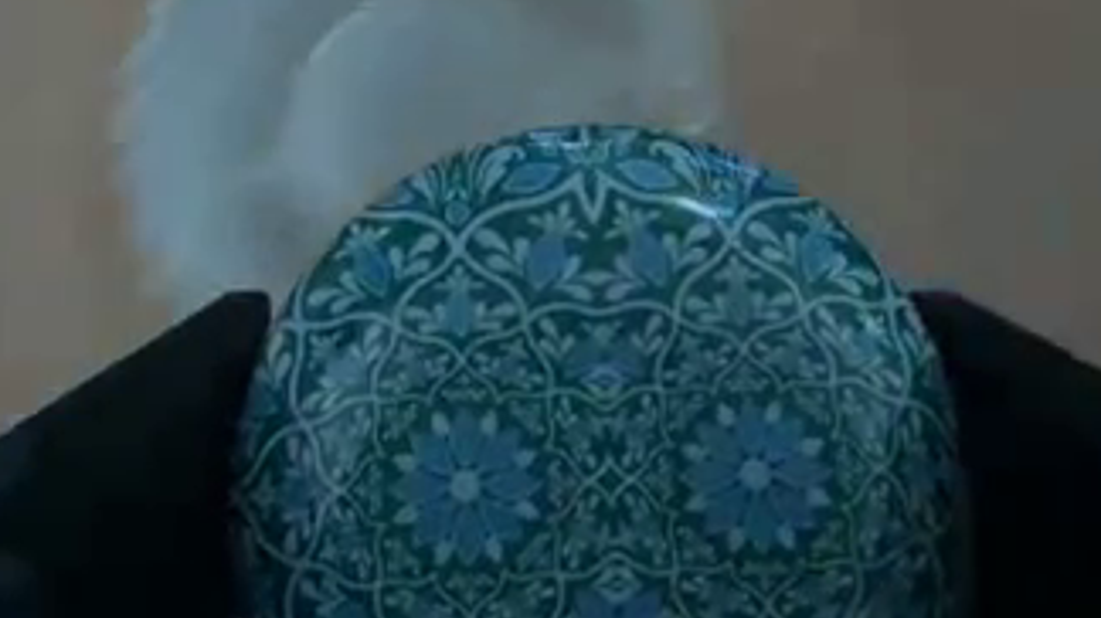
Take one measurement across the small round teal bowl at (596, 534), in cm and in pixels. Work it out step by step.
True size ~ 5.4 cm
Edge pixels: (238, 449), (952, 445)
Apparent size = sqrt((952 - 238)**2 + (449 - 445)**2) = 714 px
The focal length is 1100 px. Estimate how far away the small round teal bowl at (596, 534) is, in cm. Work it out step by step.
Depth = focal length * true size / apparent size = 1100 * 5.4 / 714 = 8.3 cm
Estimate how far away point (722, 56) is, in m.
0.322
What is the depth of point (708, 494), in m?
0.078
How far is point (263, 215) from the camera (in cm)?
34.6
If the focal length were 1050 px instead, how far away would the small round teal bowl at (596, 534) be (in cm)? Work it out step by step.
Depth = focal length * true size / apparent size = 1050 * 5.4 / 714 = 7.9 cm
